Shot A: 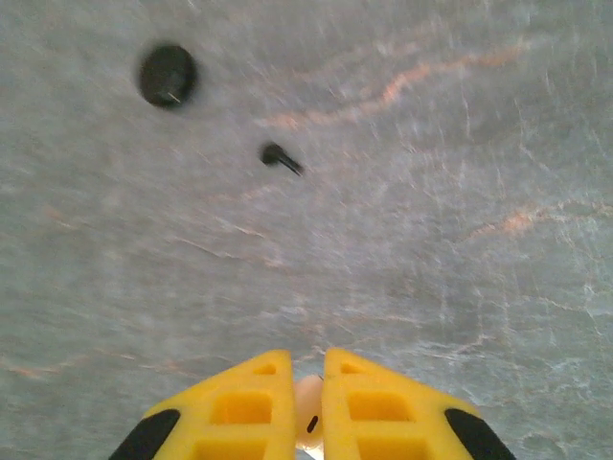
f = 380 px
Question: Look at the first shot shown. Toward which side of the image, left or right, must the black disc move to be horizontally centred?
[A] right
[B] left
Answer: A

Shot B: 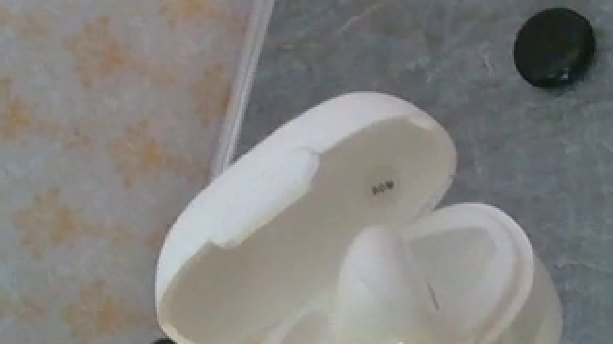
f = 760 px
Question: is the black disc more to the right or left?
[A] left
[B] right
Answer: B

